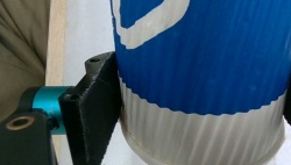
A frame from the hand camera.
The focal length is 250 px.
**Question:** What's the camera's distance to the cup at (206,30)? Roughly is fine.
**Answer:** 0.07 m.

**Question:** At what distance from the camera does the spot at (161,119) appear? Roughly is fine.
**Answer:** 0.08 m.

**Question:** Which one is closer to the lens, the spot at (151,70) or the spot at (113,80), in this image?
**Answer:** The spot at (151,70).

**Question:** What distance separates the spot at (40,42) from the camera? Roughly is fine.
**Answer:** 0.31 m.

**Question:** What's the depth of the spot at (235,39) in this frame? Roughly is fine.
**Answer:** 0.07 m.

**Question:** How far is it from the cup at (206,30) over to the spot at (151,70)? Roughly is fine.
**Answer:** 0.02 m.

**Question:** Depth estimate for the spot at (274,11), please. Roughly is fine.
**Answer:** 0.06 m.

